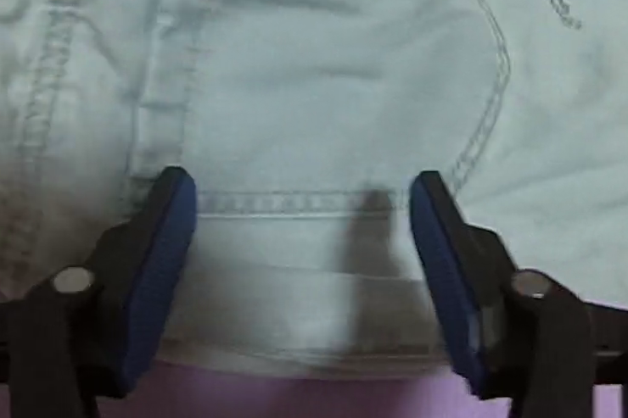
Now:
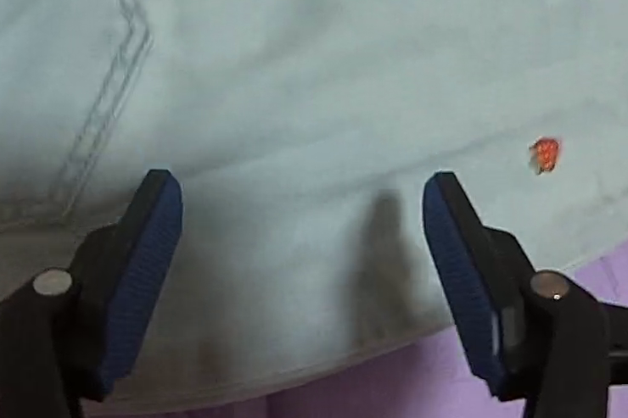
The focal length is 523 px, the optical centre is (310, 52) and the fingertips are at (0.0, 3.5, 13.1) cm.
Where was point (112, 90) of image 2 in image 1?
[493, 109]
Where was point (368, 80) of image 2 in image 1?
[624, 128]
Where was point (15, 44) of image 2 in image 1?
[420, 56]
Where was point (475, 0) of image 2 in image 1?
out of view
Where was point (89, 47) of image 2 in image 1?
[478, 72]
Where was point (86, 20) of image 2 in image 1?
[476, 49]
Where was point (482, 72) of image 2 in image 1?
out of view
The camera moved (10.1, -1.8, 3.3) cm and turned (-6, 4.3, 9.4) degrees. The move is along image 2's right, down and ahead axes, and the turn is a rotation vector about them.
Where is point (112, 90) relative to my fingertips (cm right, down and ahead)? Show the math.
In image 1: (493, 109)
Lens distortion: small
Corrected for the turn = (493, 109) rotated by (6, -4.3, -9.4) degrees = (452, 27)
Disparity in x = 452 - 112 = 340 px
Pixels from centre = 452 - 310 = 142 px
Depth = (focal length · move right - pixels from centre · move ahead) / disparity = (523 · 10.1 - 142 · 3.3) / 340 = (5282.3 - 468.6) / 340 = 4813.7 / 340 = 14.2 cm
Right of the camera ≈ -5.6 cm
Down from the camera ≈ 1.1 cm
Offset = (right, down, depth) - fingertips = (-5.6, 1.1, 14.2) - (0.0, 3.5, 13.1) = (-5.6, -2.4, 1.1) cm
Between the fingers? no
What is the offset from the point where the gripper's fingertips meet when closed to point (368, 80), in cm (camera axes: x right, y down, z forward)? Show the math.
In image 1: (624, 128)
Lens distortion: too large to triangulate
Depth by eye ≈ 16.8 cm
Right of the camera = (x - centre x) · depth / focal length = (368 - 310) · 16.8 / 523 = 1.9 cm
Down from the camera = (y - centre y) · depth / focal length = (80 - 52) · 16.8 / 523 = 0.9 cm
Offset = (right, down, depth) - fingertips = (1.9, 0.9, 16.8) - (0.0, 3.5, 13.1) = (1.9, -2.6, 3.7) cm
Between the fingers? no
